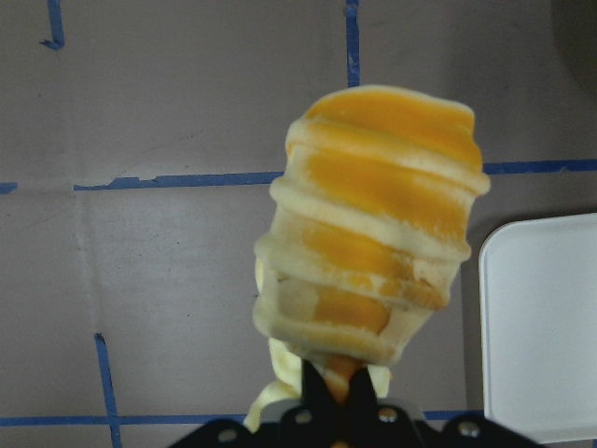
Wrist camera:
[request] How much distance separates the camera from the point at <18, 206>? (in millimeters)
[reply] 385 mm.
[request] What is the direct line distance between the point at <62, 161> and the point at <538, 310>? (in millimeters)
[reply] 447 mm.
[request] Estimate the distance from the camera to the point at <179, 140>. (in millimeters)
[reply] 370 mm.
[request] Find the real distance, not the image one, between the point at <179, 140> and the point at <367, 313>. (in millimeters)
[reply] 291 mm.
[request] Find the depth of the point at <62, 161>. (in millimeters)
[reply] 375 mm.
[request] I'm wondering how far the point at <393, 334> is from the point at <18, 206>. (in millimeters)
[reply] 384 mm.
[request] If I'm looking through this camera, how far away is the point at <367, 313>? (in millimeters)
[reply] 126 mm.
